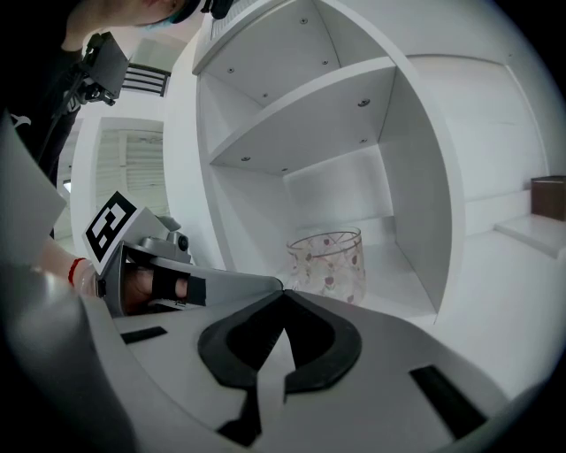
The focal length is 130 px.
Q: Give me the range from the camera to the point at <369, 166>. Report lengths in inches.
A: The point at <369, 166> sits about 10.8 inches away.
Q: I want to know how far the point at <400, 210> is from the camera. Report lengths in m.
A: That's 0.204 metres.
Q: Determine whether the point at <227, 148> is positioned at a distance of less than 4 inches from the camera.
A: no
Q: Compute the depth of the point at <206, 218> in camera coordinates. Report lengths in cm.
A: Around 69.3 centimetres.
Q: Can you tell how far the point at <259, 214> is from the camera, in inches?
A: 10.6 inches from the camera.
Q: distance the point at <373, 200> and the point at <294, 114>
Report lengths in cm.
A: I'd say 27.0 centimetres.
